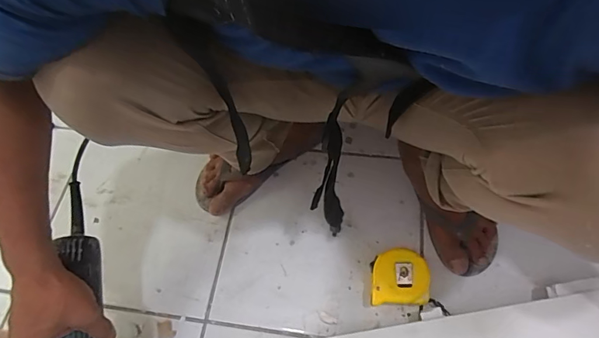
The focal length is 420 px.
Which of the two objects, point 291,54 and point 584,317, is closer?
point 291,54

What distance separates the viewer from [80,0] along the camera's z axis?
257 millimetres

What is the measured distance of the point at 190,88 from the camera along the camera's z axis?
1.169 ft

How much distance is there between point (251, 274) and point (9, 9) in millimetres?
454

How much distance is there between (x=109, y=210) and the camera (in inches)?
26.86

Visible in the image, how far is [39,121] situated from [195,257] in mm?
301

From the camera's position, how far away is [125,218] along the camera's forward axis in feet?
2.221

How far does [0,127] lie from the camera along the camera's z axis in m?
0.380

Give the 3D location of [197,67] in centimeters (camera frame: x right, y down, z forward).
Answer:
(-8.6, -8.5, 35.1)

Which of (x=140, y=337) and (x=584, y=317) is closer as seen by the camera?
(x=584, y=317)

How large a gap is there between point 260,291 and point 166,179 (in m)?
0.253

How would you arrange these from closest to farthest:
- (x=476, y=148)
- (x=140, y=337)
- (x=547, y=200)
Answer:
(x=547, y=200), (x=476, y=148), (x=140, y=337)

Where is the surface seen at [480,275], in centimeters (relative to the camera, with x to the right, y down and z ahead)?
(25.7, 15.1, 59.5)

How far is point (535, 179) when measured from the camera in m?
0.296

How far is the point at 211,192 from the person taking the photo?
0.669m

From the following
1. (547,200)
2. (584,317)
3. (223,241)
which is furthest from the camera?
(223,241)

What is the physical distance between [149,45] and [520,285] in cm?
56.5

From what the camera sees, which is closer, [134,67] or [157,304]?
[134,67]

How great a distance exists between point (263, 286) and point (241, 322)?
57 millimetres

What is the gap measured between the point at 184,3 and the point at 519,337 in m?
0.525

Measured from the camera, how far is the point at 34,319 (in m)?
0.430

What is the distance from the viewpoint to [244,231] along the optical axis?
2.144ft

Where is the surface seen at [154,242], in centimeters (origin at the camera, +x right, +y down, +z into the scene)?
(-22.7, 11.5, 65.5)
